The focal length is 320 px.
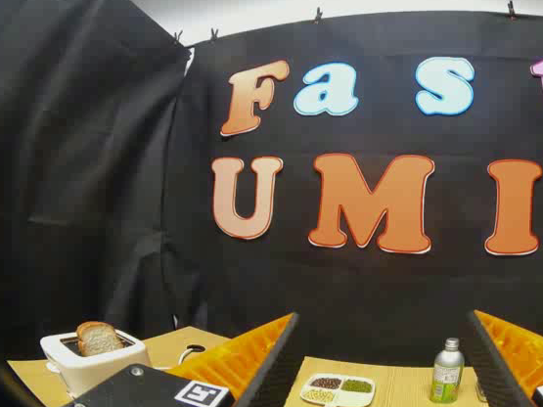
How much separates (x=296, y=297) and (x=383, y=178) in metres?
0.521

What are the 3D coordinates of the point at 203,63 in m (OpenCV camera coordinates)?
(-0.398, -0.775, 1.468)

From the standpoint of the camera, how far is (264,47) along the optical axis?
1.295 meters

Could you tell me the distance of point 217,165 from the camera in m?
1.257

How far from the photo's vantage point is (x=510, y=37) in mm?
754

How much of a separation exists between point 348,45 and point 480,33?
51.0cm

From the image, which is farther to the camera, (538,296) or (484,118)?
(484,118)

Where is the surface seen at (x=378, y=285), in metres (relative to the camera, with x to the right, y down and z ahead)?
(0.297, 0.279, 0.877)

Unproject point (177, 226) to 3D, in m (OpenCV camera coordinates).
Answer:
(-0.408, 0.111, 1.331)

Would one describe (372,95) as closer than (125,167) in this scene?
Yes

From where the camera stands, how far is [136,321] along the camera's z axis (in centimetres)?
118.6

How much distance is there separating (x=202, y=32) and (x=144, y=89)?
645 millimetres

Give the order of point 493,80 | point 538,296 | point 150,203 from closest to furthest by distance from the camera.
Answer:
point 538,296
point 493,80
point 150,203

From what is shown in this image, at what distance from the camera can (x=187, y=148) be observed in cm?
136.7

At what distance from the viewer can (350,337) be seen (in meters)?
0.903

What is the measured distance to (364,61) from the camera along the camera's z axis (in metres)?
1.020

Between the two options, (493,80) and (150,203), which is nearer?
(493,80)

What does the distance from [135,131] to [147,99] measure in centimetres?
19.7

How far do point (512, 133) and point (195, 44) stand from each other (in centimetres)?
161.6

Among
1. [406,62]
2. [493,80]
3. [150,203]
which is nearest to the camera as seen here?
[493,80]

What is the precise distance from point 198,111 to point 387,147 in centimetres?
89.0

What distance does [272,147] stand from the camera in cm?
113.8

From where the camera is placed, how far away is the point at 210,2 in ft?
5.738
